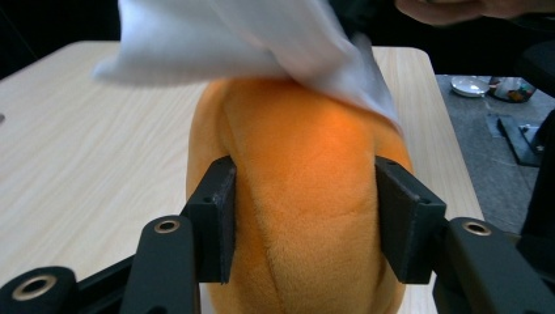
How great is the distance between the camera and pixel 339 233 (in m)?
0.07

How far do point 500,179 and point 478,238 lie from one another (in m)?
1.26

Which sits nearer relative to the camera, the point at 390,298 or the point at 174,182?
the point at 390,298

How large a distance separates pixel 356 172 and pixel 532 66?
0.31 metres

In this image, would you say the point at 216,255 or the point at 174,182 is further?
the point at 174,182

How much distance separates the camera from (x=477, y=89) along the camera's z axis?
4.628ft

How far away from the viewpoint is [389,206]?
8.1 cm

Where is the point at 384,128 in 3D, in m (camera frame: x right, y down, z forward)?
(0.041, -0.010, 0.106)

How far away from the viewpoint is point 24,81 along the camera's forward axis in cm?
41.1

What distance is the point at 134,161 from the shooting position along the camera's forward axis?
26.4 cm

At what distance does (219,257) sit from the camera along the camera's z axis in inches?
2.83

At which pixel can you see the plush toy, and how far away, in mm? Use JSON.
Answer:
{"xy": [301, 196], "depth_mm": 79}

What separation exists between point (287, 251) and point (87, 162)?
10.61 inches

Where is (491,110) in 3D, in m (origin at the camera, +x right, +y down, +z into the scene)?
(1.028, -0.219, 1.341)

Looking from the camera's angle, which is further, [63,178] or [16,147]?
[16,147]

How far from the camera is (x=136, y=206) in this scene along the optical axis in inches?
8.88

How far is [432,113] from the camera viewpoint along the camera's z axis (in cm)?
28.7

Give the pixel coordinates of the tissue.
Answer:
[255,39]

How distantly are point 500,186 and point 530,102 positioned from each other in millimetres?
659
